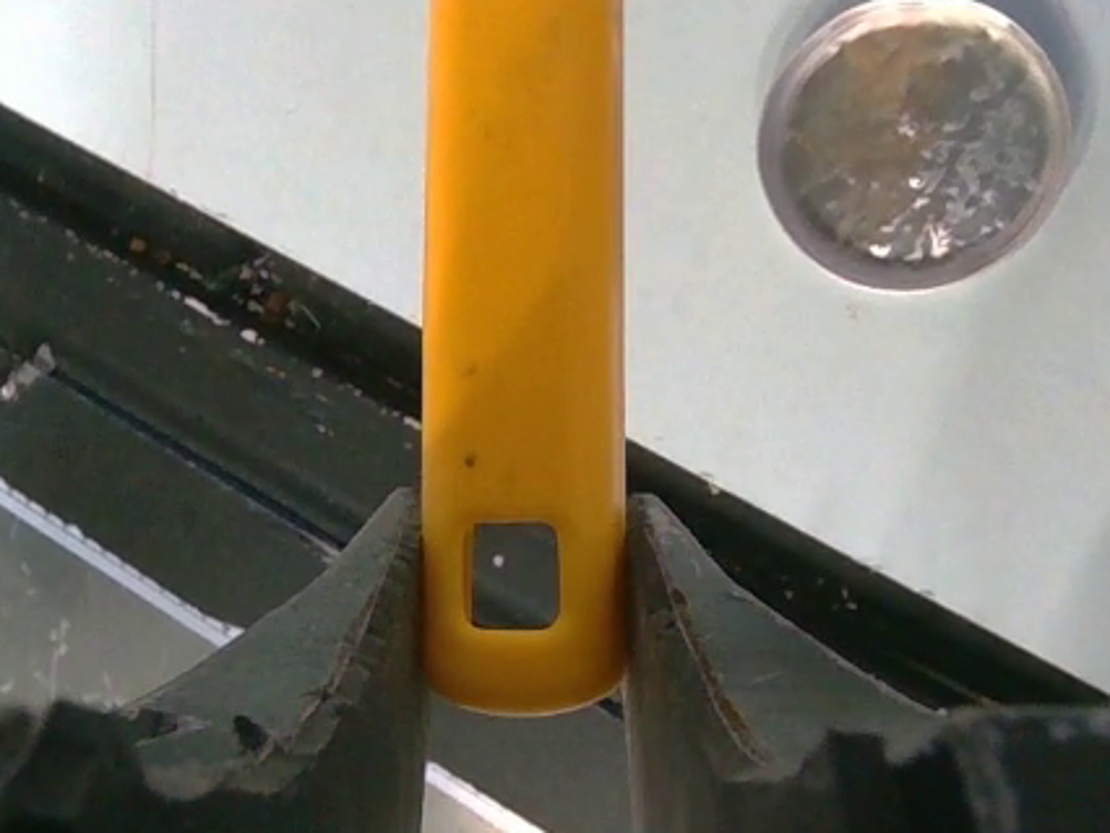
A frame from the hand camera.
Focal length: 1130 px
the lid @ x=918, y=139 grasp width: 8.8 centimeters.
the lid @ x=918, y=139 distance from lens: 33.3 centimeters.
